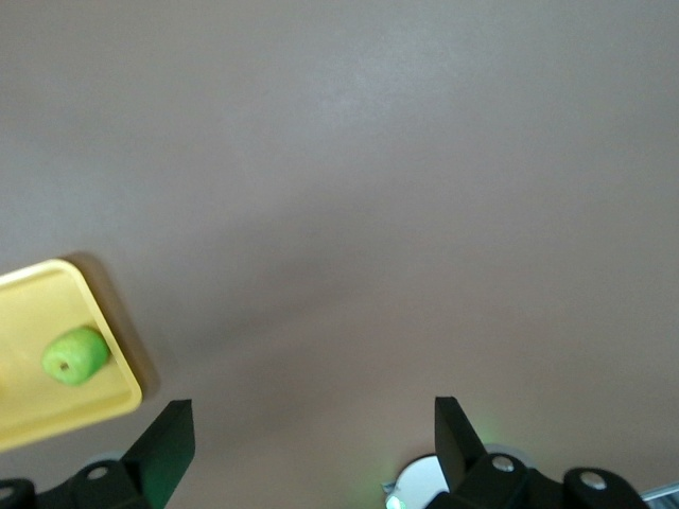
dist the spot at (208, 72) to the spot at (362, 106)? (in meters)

0.210 m

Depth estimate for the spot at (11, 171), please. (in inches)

About 22.5 in from the camera.

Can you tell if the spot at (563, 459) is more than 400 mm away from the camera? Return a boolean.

true

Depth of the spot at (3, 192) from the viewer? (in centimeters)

I'd estimate 58.0 cm.

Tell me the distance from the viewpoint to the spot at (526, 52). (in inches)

21.4 in.

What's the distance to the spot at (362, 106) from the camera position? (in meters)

Approximately 0.558 m.

